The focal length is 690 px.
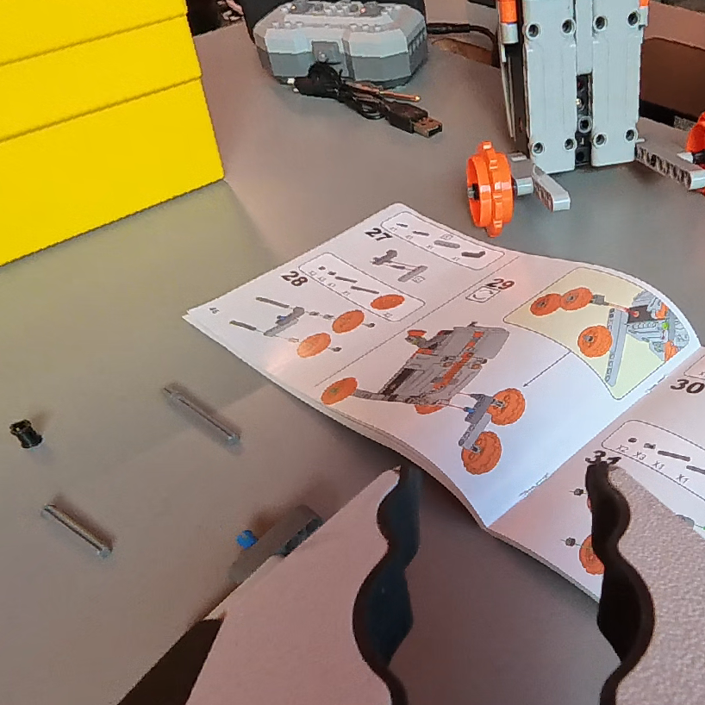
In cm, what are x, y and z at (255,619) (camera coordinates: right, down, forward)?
(-1.3, 3.6, 9.2)

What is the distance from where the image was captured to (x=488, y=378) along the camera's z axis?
0.25 m

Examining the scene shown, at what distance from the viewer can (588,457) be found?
225 mm

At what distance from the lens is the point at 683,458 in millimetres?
213

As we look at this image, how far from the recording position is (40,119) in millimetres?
382

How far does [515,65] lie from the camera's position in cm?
38.3

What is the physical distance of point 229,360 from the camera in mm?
313

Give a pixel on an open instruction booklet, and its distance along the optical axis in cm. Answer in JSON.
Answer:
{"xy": [583, 419], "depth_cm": 23.6}

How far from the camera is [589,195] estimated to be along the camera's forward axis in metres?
0.37

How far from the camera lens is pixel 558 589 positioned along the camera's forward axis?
0.19m

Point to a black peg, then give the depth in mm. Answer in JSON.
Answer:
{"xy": [26, 433], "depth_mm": 286}

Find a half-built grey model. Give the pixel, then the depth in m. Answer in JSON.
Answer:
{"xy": [575, 43], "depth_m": 0.353}

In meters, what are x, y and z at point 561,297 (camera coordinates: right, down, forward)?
(0.085, -0.021, 0.279)
